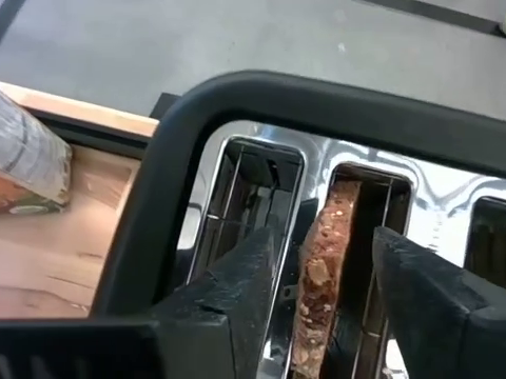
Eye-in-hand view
What tool-frame translation puts the tip on the toast seen at <320, 275>?
=> left: 0.002 meters, down: 0.019 meters, forward: 0.012 meters
